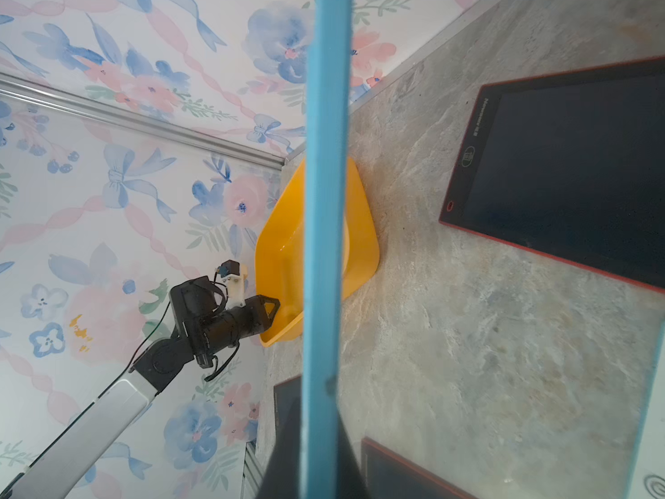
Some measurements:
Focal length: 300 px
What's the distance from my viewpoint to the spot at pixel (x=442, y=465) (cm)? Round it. 34
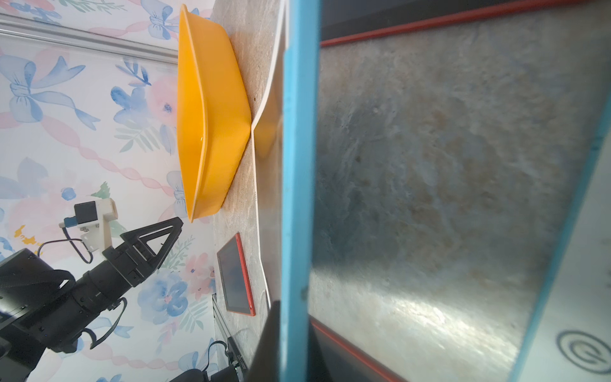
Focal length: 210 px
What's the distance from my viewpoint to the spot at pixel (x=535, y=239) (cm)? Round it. 9
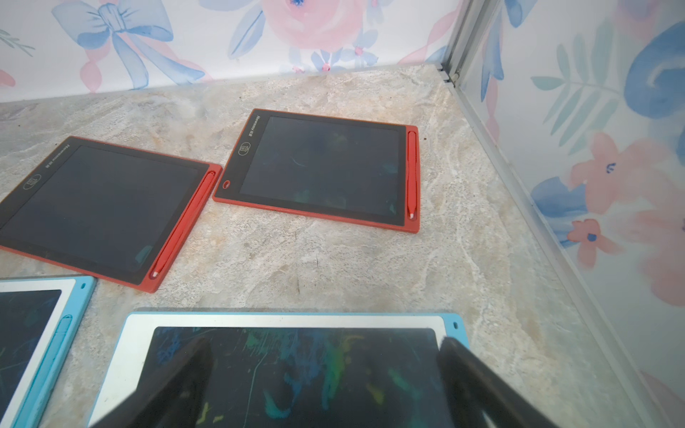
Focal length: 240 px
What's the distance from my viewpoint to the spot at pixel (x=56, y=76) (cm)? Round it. 37
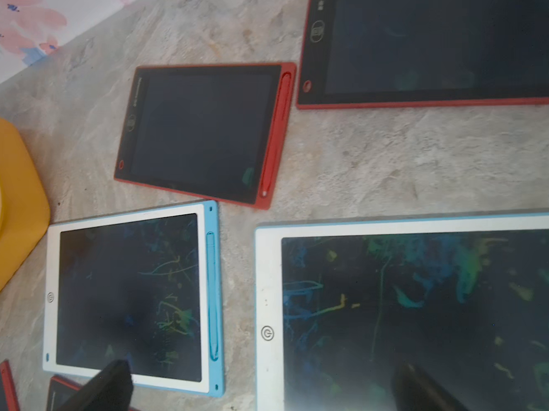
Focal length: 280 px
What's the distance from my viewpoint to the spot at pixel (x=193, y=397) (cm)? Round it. 30
